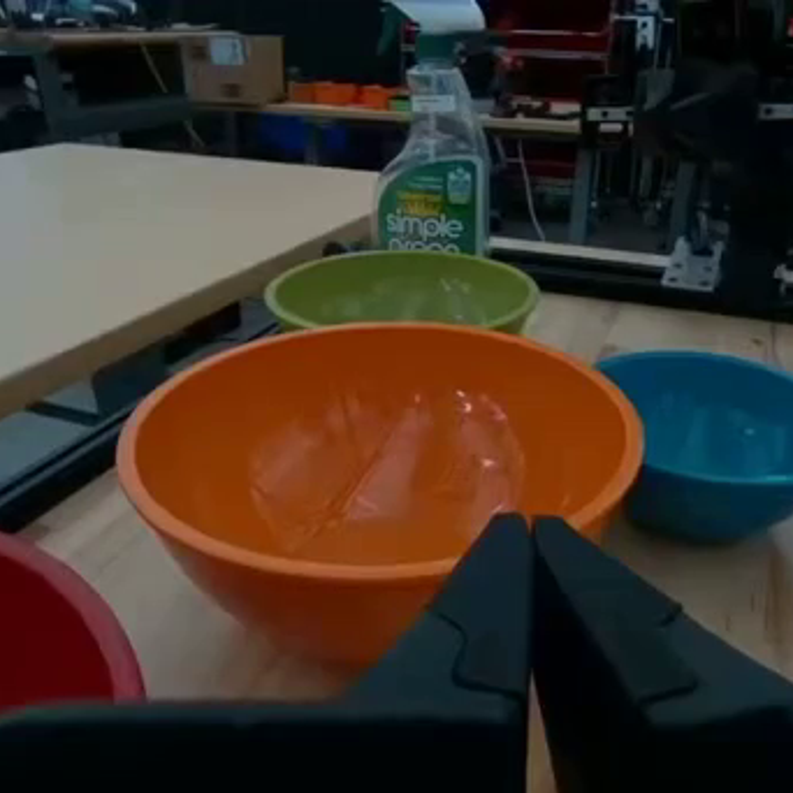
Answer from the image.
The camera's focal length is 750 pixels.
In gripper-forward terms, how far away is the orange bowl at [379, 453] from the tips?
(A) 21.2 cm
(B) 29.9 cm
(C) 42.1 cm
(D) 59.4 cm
B
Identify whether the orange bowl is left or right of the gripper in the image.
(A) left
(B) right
A
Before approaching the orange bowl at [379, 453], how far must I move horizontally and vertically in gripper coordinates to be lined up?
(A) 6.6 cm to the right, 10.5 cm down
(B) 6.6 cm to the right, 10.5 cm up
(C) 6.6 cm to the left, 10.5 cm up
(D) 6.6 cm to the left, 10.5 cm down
D
